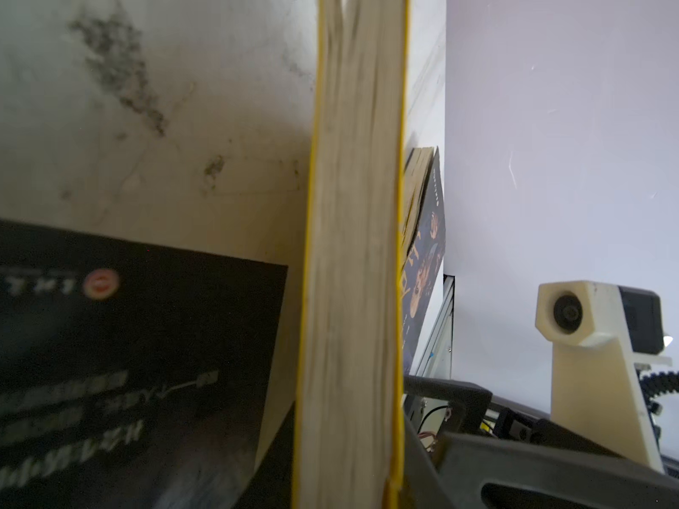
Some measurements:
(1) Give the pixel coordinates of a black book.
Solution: 103,352
